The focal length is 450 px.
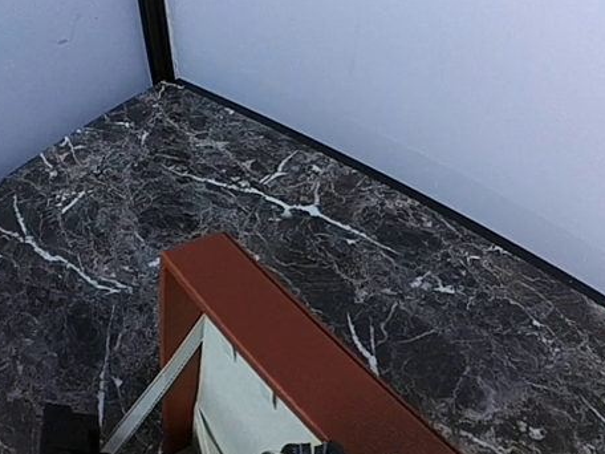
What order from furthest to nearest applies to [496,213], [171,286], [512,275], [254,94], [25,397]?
[254,94] > [496,213] > [512,275] > [25,397] > [171,286]

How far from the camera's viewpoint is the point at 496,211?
470 mm

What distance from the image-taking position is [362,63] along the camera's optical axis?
1.548ft

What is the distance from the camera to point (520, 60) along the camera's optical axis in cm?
35.7

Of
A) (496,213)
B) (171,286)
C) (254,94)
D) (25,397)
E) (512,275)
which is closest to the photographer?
(171,286)

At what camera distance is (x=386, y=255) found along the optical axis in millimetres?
439

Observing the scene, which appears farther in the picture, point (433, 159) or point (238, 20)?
point (238, 20)

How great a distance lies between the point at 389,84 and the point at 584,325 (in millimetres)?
322

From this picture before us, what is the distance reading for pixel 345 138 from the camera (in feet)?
1.821

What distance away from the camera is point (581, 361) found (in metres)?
0.355

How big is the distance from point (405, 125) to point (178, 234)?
10.63 inches

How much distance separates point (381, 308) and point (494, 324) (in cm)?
10.7

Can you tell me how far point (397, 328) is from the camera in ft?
1.259

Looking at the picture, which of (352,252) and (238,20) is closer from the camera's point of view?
(352,252)

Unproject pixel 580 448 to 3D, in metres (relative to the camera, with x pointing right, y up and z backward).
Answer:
(0.231, -0.184, -0.299)

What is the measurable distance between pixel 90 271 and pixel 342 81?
344 mm

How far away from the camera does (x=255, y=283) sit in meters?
0.150

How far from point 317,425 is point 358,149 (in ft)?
1.535

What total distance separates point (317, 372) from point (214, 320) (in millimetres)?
36

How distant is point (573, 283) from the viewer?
1.434ft

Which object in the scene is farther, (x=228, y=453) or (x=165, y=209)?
(x=165, y=209)

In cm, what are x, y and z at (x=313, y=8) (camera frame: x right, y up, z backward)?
(1.2, 24.3, -46.7)

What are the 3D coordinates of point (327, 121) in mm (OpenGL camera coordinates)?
(30, 132, -557)
